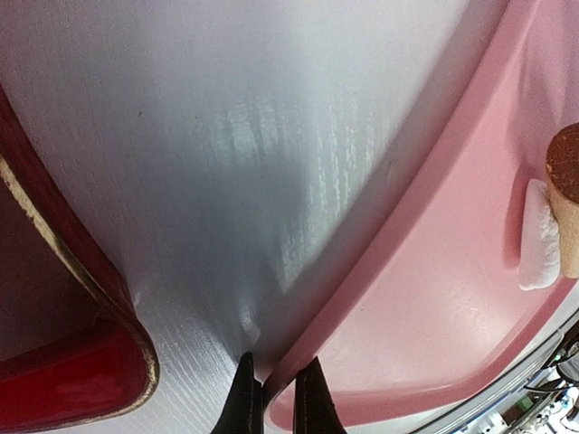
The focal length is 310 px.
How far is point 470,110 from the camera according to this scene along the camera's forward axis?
70 millimetres

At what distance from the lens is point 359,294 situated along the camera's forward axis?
0.282ft

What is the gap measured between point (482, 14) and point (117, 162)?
10.0cm

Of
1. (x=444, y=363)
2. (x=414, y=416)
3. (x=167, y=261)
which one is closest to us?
(x=167, y=261)

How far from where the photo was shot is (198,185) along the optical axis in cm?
6.4

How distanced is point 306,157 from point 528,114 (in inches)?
3.46

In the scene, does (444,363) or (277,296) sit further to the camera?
(444,363)

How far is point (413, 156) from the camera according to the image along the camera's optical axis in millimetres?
76

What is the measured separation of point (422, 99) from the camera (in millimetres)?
69

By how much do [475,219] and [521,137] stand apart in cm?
3.6

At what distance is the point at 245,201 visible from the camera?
0.228ft

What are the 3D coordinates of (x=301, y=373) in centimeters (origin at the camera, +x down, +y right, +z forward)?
(4.6, 0.6, 7.9)

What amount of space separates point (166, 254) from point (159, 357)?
1.63 inches

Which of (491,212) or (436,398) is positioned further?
(436,398)

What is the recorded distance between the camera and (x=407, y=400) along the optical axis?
0.161 m

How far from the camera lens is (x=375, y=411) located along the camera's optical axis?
147 mm

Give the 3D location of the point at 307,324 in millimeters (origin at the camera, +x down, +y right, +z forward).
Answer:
(37, 8, 95)

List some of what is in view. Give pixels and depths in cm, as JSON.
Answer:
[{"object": "dough", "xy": [540, 237], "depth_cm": 10.2}]
